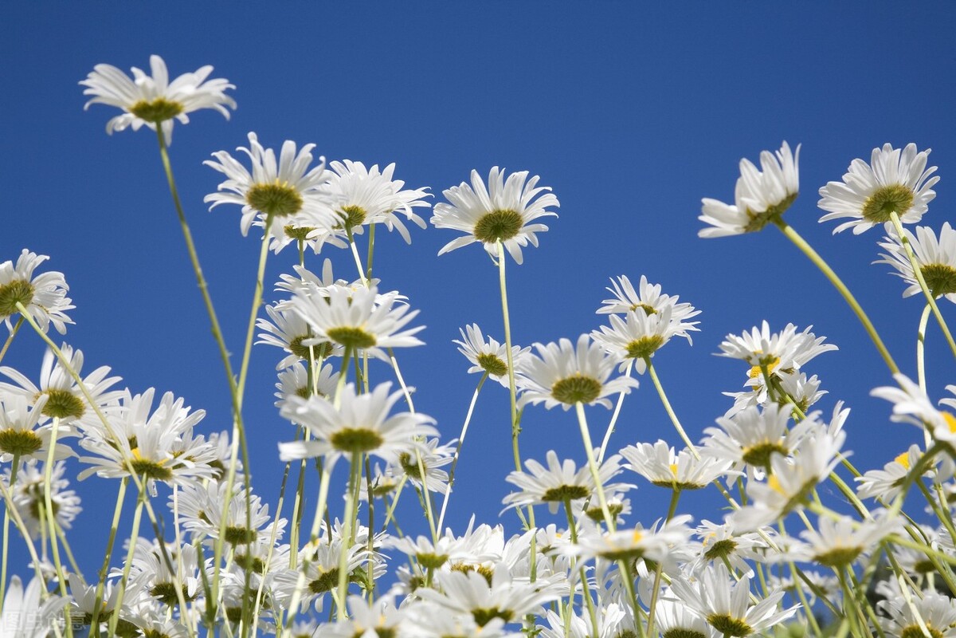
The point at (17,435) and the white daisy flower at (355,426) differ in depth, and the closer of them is the white daisy flower at (355,426).
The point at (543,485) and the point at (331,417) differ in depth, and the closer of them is the point at (331,417).
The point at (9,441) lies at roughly 22.9 inches from the camera.
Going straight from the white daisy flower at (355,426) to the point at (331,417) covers 0.4 inches.
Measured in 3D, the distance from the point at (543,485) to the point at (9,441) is 9.8 inches.
